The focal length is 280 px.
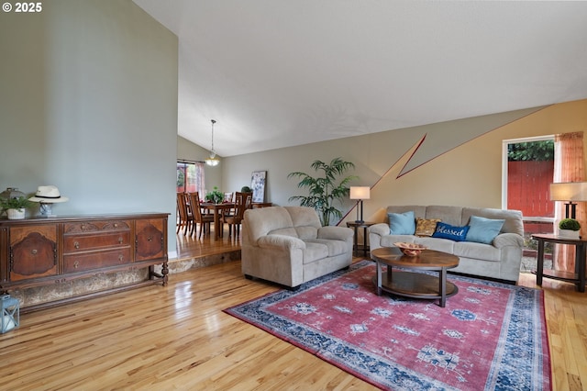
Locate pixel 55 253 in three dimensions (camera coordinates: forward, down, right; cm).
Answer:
(263, 55, -225)

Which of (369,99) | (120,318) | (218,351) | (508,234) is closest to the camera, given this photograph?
(218,351)

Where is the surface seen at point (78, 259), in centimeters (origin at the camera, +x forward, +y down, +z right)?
(276, 63, -213)

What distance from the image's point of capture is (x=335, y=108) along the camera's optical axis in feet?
16.6

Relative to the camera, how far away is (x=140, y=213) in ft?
11.4

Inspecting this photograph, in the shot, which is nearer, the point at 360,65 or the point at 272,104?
the point at 360,65

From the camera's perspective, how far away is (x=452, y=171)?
4715mm

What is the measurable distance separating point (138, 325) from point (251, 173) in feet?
19.9

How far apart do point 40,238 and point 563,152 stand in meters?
6.23

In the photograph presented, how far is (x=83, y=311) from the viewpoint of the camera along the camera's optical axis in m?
2.65

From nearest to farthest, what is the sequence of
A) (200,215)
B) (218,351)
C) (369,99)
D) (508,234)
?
(218,351)
(508,234)
(369,99)
(200,215)

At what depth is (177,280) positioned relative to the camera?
358cm

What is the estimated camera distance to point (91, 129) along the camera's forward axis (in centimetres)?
327

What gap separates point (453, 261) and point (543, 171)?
276cm

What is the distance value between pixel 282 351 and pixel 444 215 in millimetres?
3607

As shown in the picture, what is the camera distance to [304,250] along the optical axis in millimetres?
3256

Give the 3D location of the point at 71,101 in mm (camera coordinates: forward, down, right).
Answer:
(3125, -1054, -2494)

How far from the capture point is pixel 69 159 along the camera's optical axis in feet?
10.3

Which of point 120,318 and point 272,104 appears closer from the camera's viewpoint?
point 120,318

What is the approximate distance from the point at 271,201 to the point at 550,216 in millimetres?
5676

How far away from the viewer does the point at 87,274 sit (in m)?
2.81

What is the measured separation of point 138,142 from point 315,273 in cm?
286
